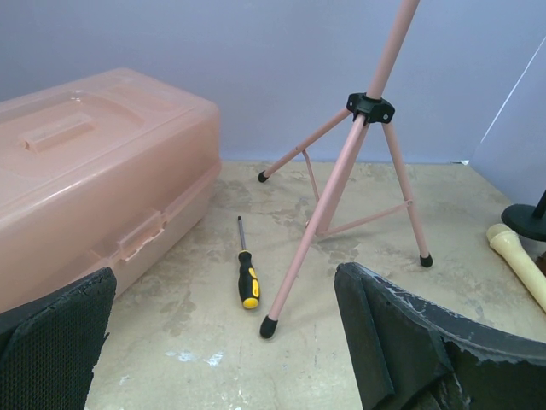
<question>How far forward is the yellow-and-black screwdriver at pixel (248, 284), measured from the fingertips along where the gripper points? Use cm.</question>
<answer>18.7 centimeters ahead.</answer>
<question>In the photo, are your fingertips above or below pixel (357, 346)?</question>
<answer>In the photo, the fingertips are above pixel (357, 346).</answer>
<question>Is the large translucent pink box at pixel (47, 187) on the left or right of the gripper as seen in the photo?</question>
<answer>Left!</answer>
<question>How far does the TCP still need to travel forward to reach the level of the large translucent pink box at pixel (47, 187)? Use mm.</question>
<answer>156 millimeters along the approach axis.</answer>
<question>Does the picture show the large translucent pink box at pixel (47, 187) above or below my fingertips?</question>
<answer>The large translucent pink box at pixel (47, 187) appears above the fingertips in the picture.</answer>
